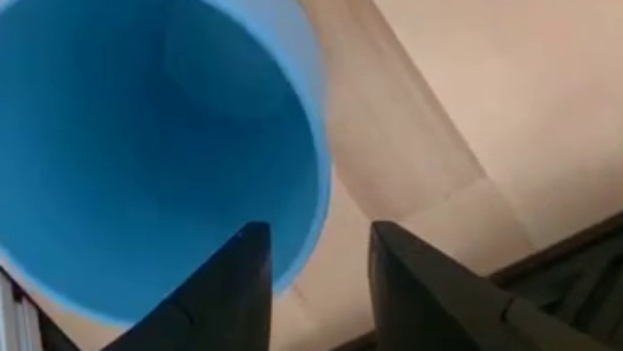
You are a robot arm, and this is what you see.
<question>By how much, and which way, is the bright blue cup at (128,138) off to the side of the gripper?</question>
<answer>5.3 cm left</answer>
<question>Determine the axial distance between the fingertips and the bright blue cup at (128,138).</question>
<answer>around 6.8 cm</answer>
